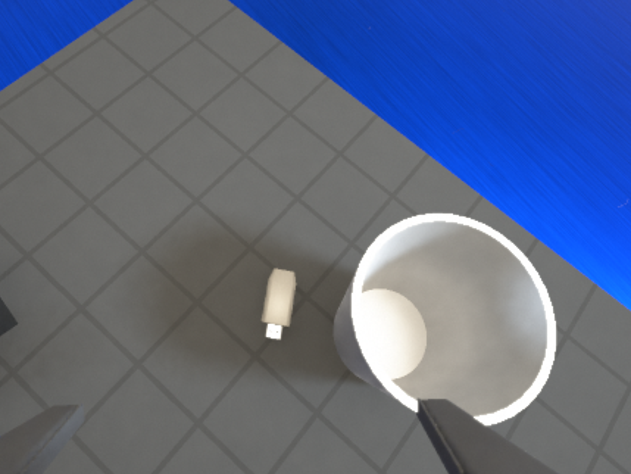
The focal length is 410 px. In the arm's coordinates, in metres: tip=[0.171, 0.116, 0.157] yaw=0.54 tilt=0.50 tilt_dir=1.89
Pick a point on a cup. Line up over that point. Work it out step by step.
Cup: at (447, 318)
Where the gripper would land: (242, 393)
Offset right in the picture ≈ 0.100 m
Offset up in the picture ≈ 0.033 m
Picture right, in the arm's axes = (cos(yaw), sin(yaw)) = (cos(0.54), sin(0.54)) = (0.858, 0.514)
Picture up, in the arm's axes = (-sin(yaw), cos(yaw)) = (-0.514, 0.858)
Move = offset right × picture right + offset up × picture up = 0.100 × (0.858, 0.514) + 0.033 × (-0.514, 0.858) = (0.069, 0.080) m
New position = tip + move = (0.171, 0.116) + (0.069, 0.080) = (0.240, 0.196) m
Distance to move = √(0.069² + 0.080²) = 0.106 m
Lined up already (within 0.02 m)? 0.106 ≥ 0.02, so no
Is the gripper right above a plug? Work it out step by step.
Plug: at (278, 302)
Where the gripper would land: (242, 393)
Offset right in the picture ≈ 0.018 m
Offset up in the picture ≈ 0.044 m
Picture right, in the arm's axes = (cos(yaw), sin(yaw)) = (cos(0.54), sin(0.54)) = (0.858, 0.514)
Picture up, in the arm's axes = (-sin(yaw), cos(yaw)) = (-0.514, 0.858)
Move = offset right × picture right + offset up × picture up = 0.018 × (0.858, 0.514) + 0.044 × (-0.514, 0.858) = (-0.007, 0.047) m
New position = tip + move = (0.171, 0.116) + (-0.007, 0.047) = (0.164, 0.163) m
Distance to move = √((-0.007)² + 0.047²) = 0.048 m
Lined up (within 0.02 m)? 0.048 ≥ 0.02, so no
